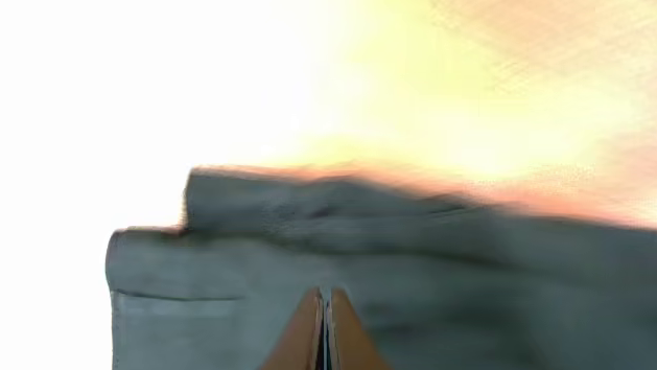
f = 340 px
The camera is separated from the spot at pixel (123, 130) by 0.177 meters.
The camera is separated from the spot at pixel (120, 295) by 0.173 meters.
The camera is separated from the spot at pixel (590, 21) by 0.238 meters.
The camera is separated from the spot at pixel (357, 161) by 0.201 meters.
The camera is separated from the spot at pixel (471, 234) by 0.217 meters.
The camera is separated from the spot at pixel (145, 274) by 0.175 meters.
